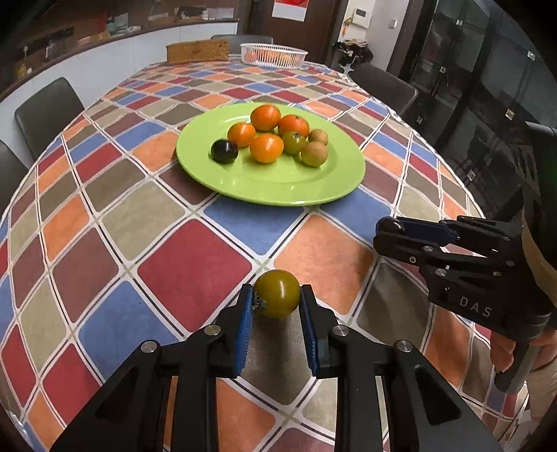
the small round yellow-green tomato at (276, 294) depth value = 4.3 in
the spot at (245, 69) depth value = 20.7 in
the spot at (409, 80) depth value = 45.9 in
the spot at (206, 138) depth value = 8.8 in
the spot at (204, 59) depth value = 23.3 in
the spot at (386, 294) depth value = 6.2 in
